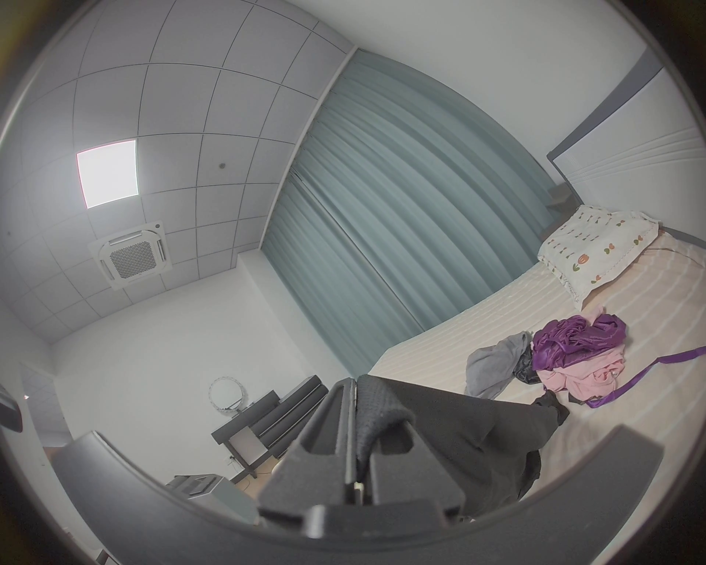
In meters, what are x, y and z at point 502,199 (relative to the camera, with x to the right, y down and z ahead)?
(1.123, -0.622, 1.121)

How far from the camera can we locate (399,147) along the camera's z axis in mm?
1428

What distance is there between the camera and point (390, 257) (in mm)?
1855

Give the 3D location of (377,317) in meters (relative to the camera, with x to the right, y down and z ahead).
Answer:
(0.293, 0.400, 2.201)

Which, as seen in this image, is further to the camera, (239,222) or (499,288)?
(239,222)

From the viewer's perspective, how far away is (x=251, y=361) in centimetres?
257.3

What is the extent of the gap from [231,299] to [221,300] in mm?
164

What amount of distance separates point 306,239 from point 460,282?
192.6cm

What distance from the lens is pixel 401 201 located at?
5.252 ft

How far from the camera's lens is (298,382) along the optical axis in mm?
2749

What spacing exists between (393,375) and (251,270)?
280.9 centimetres

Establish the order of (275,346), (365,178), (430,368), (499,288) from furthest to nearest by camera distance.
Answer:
(275,346) → (365,178) → (499,288) → (430,368)

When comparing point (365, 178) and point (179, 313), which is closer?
point (365, 178)

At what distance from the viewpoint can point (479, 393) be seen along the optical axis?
449 mm

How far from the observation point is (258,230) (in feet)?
9.554

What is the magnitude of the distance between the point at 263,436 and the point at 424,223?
2.982 meters

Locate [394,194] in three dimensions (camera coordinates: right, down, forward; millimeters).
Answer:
(385, -800, 1616)

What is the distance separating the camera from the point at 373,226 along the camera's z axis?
6.051 feet

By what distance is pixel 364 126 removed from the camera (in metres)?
1.522

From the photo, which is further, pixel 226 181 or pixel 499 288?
pixel 226 181

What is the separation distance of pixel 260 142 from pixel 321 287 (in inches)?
76.59

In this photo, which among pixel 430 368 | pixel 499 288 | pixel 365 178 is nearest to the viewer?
pixel 430 368

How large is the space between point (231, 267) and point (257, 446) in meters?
2.902
